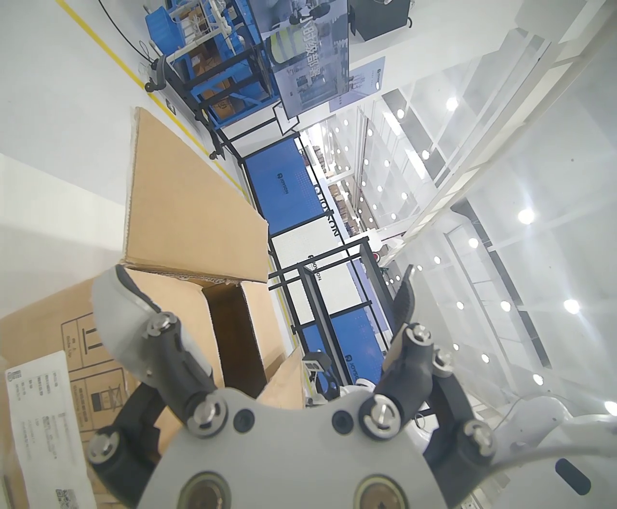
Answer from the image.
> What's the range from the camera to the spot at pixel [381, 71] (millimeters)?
About 3041 millimeters
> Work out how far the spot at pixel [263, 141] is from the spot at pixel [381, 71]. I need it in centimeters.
About 192.2 centimeters
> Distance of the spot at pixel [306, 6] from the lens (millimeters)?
About 1739 millimeters
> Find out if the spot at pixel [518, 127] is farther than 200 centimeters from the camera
Yes
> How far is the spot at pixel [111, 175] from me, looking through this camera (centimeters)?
About 117.9 centimeters
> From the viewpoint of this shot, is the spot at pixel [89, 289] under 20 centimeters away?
Yes
